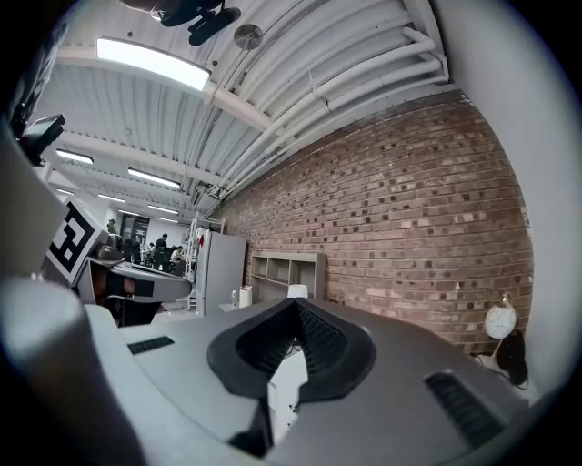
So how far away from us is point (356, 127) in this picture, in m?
That's 1.023 m.
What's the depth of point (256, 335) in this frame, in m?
It's 0.061 m away.
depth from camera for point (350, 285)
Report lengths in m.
The camera is 0.867 m from point (350, 285).
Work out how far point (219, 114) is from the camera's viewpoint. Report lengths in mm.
Looks like 1311 mm.
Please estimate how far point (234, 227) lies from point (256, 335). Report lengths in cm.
Roughly 266.9 cm.
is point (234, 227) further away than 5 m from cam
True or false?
False
